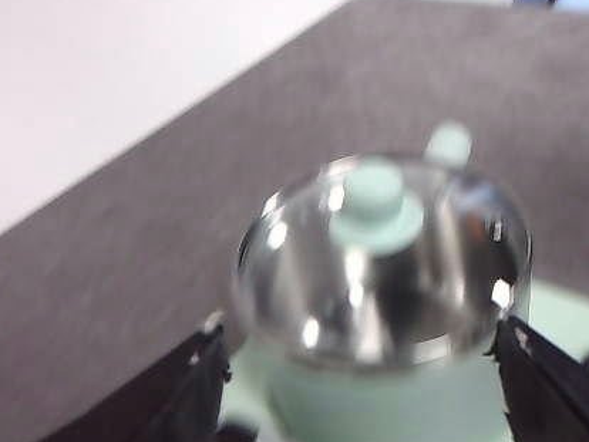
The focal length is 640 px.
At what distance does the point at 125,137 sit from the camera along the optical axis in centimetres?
78.0

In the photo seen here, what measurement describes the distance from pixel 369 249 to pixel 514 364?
0.713ft

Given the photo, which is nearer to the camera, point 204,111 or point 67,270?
point 67,270

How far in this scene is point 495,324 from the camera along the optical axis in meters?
0.286

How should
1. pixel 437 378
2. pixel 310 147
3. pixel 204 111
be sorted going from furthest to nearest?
pixel 204 111
pixel 310 147
pixel 437 378

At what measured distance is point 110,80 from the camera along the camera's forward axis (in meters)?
0.744

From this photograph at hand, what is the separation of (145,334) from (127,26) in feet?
1.246

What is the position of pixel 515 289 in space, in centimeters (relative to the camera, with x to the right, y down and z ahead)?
(10.7, 3.4, 30.8)

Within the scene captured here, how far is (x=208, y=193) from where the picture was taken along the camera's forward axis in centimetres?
67.5

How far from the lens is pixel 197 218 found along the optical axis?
64.8cm

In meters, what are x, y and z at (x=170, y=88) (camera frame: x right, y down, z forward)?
(-0.152, -0.164, 0.810)

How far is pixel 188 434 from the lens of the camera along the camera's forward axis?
0.105 m

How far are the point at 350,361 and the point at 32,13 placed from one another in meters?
0.541

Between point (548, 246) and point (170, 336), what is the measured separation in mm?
313

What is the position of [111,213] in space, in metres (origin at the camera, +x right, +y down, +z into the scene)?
(-0.184, -0.008, 0.681)

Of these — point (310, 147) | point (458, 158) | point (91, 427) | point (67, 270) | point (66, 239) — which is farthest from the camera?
point (310, 147)

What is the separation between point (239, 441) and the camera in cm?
29.3

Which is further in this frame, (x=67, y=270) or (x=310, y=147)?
(x=310, y=147)

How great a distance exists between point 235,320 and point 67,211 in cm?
27.3

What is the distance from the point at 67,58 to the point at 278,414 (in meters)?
0.485

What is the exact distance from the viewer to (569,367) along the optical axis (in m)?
0.095

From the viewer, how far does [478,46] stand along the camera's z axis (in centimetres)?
82.1

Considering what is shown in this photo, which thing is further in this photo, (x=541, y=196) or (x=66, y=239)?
(x=66, y=239)
